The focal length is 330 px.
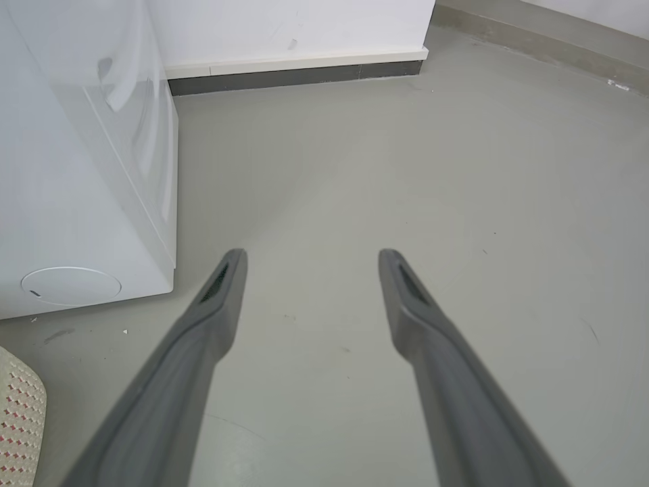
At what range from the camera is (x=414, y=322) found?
0.086 m

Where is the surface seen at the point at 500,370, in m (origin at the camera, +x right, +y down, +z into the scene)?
(0.259, 0.187, 0.502)

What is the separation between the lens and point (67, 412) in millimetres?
417

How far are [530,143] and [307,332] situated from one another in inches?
28.39

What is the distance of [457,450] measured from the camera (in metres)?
0.063

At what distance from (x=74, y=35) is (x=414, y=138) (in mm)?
688

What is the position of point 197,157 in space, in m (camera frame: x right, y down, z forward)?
(-0.279, -0.190, 0.715)

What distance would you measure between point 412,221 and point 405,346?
588 mm

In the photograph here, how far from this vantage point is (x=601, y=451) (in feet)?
1.475

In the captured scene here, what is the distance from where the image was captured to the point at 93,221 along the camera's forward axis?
337 mm

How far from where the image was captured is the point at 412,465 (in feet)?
1.395

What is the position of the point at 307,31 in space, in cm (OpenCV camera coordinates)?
(-4.1, -51.3, 79.1)

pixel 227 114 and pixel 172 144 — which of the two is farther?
pixel 227 114

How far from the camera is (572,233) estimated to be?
0.667 metres

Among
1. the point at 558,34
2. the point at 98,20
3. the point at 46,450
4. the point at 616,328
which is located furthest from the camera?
the point at 558,34

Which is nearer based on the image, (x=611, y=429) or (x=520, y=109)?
(x=611, y=429)

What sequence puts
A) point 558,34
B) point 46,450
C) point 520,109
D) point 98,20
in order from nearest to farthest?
point 98,20 < point 46,450 < point 520,109 < point 558,34

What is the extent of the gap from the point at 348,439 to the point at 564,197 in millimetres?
663

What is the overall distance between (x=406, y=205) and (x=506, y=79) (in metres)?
0.638

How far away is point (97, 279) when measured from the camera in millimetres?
419

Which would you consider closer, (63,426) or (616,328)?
(63,426)

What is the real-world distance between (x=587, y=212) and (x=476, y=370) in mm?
819

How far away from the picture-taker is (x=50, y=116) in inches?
9.36
